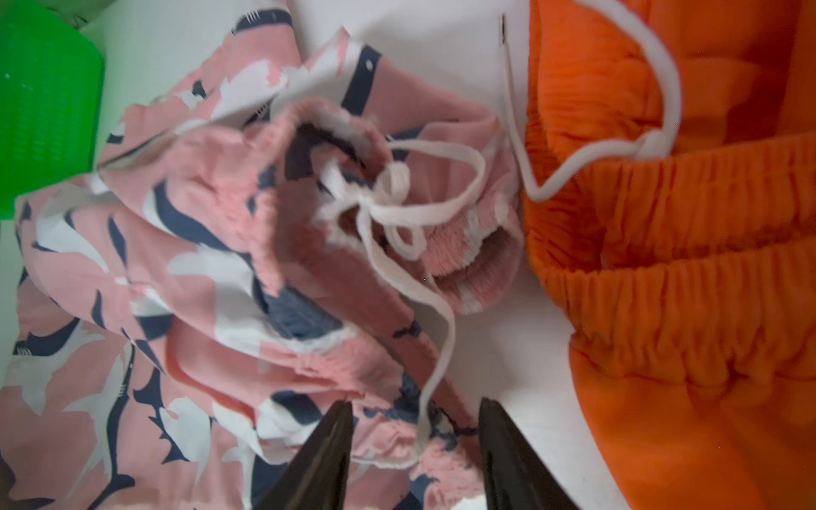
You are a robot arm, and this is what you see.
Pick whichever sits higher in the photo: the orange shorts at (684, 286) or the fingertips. the orange shorts at (684, 286)
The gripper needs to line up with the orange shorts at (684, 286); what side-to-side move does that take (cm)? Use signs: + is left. -8.9
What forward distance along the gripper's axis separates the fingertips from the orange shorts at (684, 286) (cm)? 1.7
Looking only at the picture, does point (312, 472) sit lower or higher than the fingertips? lower
